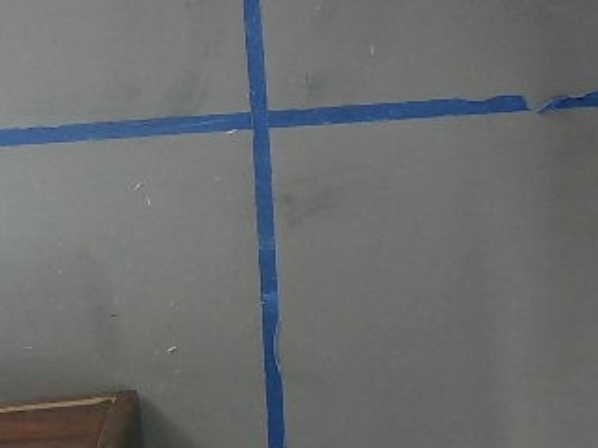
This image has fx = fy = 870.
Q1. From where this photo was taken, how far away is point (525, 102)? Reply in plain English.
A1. That's 51.2 centimetres.

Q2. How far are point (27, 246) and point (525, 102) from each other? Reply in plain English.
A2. About 29.9 centimetres apart.

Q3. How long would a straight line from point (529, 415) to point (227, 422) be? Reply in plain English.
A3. Straight line: 17.9 centimetres.

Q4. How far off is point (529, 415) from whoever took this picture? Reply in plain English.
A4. Roughly 53.6 centimetres.

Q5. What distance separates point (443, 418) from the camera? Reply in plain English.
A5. 53.2 centimetres or so.

